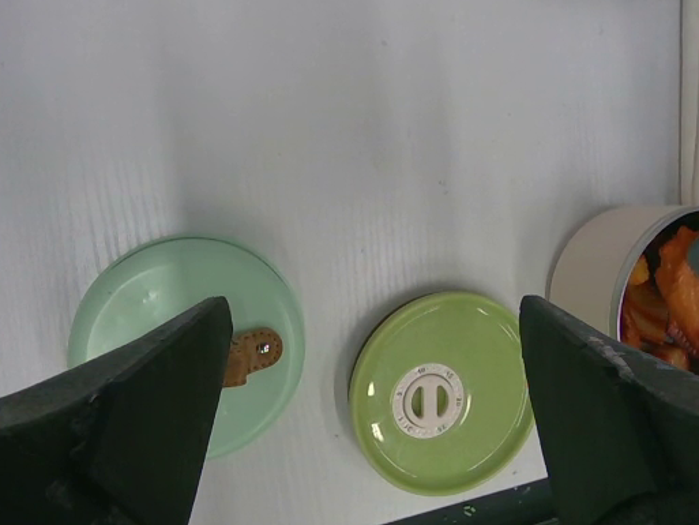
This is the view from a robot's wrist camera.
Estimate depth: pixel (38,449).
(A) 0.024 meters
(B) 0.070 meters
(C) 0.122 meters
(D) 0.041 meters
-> (B)
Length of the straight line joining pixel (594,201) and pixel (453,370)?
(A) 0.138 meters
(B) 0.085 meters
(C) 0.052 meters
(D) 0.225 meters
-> (A)
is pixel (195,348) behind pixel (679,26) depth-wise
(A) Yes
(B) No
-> (B)
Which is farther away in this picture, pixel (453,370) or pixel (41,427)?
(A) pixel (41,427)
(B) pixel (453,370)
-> (B)
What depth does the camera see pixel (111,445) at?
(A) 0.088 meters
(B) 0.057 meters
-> (A)
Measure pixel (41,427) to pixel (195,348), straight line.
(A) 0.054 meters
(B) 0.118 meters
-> (A)
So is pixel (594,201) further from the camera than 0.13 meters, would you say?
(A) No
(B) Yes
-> (B)
